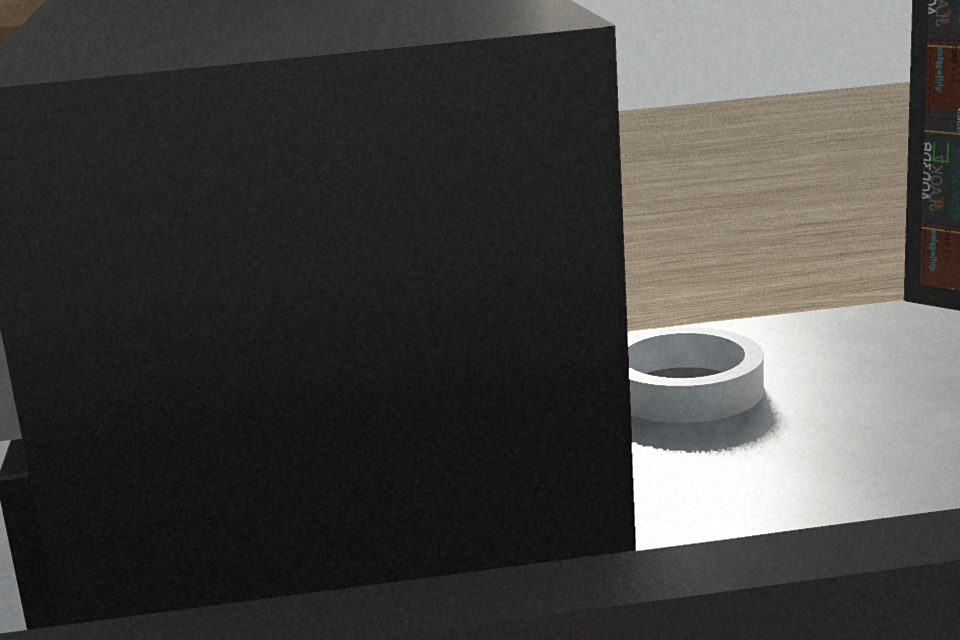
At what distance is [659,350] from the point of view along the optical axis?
94.5cm

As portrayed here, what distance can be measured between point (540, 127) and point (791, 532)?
133 millimetres

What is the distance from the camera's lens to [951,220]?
2.476ft

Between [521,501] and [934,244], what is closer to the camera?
[521,501]

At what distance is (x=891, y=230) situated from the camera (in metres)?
3.837

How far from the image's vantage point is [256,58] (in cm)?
37.0

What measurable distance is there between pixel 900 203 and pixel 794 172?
45.9cm

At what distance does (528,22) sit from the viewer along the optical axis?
39.6cm

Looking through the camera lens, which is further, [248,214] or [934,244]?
[934,244]

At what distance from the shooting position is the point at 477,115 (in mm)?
379

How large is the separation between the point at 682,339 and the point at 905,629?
0.656 m

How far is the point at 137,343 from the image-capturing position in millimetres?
385

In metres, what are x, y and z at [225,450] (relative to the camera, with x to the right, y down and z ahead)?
(-0.070, 0.036, 0.399)

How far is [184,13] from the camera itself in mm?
466

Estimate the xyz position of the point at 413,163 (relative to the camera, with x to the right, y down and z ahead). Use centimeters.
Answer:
(-1.7, -4.1, 38.1)

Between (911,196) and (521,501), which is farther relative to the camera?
(911,196)

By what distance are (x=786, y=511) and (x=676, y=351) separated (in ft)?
0.680

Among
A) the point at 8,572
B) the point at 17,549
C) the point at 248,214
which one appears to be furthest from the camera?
the point at 8,572

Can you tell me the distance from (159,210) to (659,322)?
117.64 inches

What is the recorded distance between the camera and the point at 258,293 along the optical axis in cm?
38.6

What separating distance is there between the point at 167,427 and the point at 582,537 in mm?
123

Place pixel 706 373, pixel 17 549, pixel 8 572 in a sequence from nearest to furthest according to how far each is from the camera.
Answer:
pixel 17 549 → pixel 8 572 → pixel 706 373

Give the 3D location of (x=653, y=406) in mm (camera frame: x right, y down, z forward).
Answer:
(104, 52, 872)
